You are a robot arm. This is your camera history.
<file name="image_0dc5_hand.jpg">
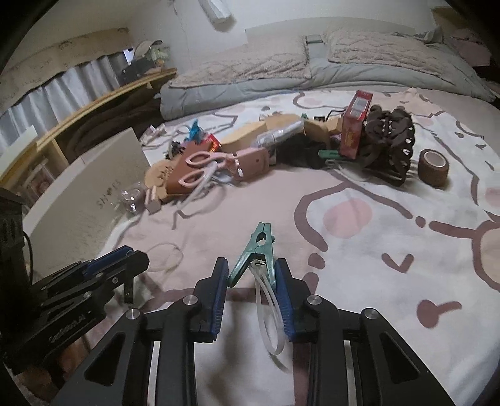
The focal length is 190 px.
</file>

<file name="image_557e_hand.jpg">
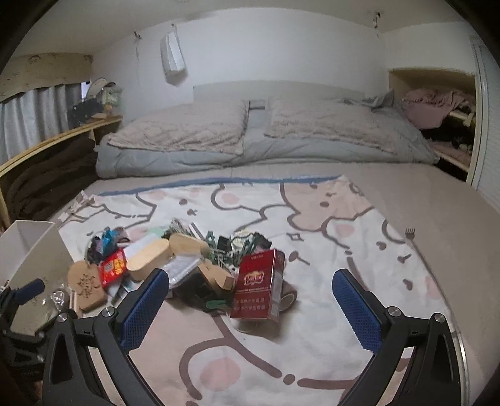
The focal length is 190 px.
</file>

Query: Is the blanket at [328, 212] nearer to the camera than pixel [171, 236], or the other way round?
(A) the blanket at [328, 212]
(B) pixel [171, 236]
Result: (B)
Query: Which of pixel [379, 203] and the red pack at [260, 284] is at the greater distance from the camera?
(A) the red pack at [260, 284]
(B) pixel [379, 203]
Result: (B)
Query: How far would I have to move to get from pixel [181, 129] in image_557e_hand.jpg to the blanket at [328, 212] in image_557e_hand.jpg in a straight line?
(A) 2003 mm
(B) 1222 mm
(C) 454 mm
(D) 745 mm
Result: (D)
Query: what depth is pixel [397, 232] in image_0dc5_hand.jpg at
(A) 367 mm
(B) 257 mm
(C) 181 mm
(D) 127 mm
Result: (D)
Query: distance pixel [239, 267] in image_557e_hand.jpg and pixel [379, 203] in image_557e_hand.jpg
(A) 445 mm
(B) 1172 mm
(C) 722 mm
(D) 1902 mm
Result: (A)
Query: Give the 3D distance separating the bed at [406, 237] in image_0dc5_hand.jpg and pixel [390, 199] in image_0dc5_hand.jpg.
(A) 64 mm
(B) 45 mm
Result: (B)
